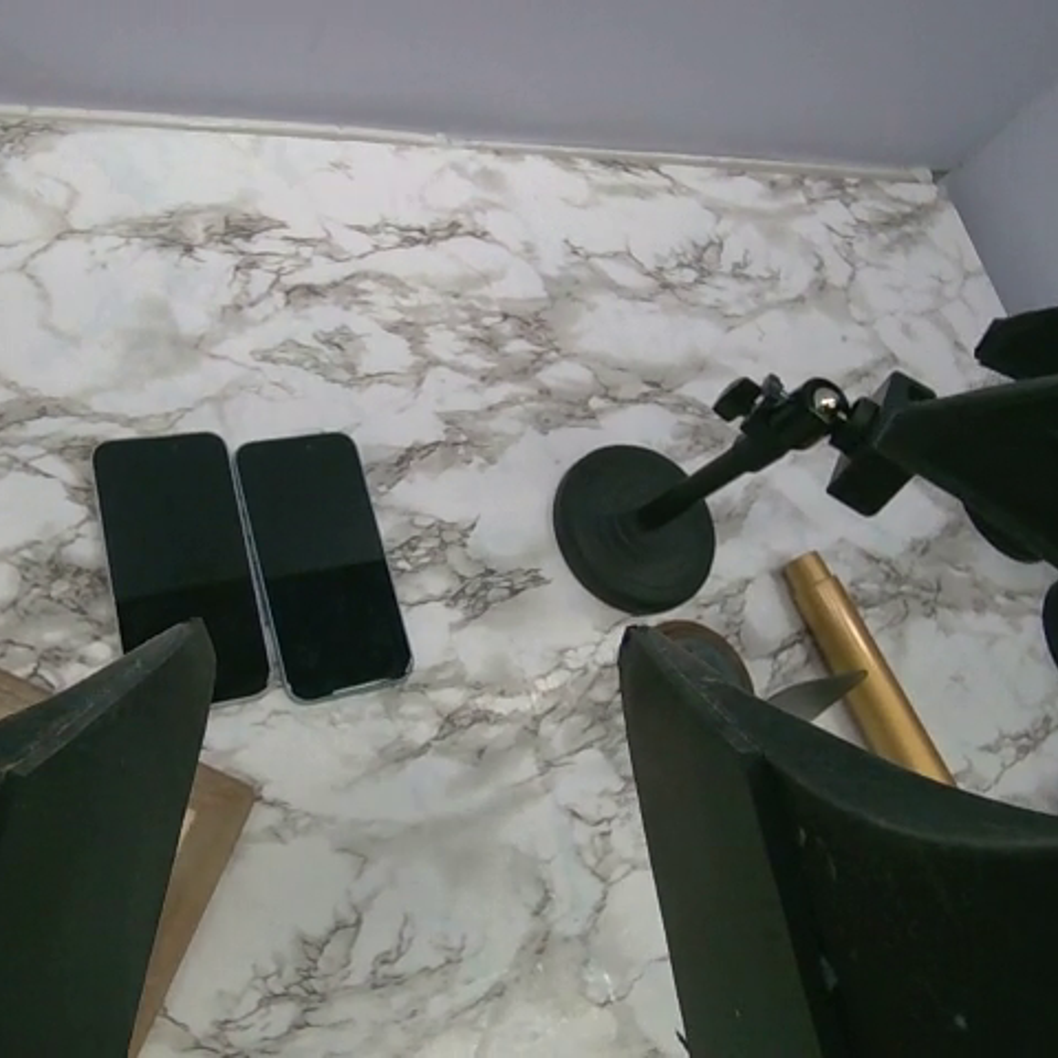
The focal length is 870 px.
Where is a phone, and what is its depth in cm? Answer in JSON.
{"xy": [320, 560], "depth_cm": 46.8}
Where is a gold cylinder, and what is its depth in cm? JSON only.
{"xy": [878, 704], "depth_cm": 54.6}
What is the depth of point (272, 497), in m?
0.470
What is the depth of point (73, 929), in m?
0.096
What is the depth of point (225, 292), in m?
0.515
